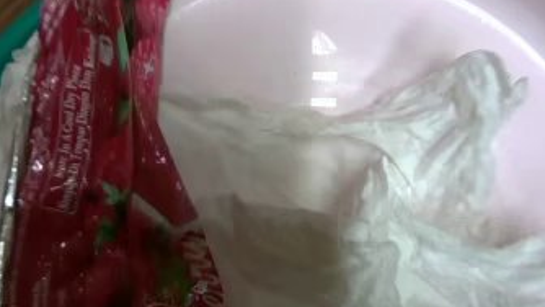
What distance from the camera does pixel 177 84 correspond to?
0.149 meters

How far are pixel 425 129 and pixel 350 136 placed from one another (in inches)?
0.81

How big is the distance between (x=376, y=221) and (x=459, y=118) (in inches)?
1.44

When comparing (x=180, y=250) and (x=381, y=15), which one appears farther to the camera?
(x=381, y=15)

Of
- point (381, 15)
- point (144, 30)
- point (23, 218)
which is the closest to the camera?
point (23, 218)

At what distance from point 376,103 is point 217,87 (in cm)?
4.4

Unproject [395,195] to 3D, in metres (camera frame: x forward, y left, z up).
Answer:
(0.147, -0.033, -0.011)

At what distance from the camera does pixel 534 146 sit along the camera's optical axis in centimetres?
15.2

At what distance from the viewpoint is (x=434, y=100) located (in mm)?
152

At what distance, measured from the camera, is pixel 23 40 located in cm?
13.7

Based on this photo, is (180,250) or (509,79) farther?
(509,79)

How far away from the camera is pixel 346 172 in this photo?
14.8cm

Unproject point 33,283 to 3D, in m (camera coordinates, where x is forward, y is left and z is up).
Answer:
(0.102, 0.049, -0.027)

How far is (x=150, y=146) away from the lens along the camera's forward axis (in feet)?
0.392

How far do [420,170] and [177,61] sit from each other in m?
0.073

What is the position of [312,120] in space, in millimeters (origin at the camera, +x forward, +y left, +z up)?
(151, -11, 9)

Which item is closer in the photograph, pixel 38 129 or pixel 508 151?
pixel 38 129

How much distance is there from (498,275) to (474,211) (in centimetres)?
1.8

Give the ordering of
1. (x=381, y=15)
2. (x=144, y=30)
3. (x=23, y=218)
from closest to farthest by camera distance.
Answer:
(x=23, y=218), (x=144, y=30), (x=381, y=15)

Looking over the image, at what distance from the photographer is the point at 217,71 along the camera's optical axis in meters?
0.150

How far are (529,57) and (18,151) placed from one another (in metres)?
0.131

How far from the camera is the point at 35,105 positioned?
111 millimetres

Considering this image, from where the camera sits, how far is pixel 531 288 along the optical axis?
0.475ft
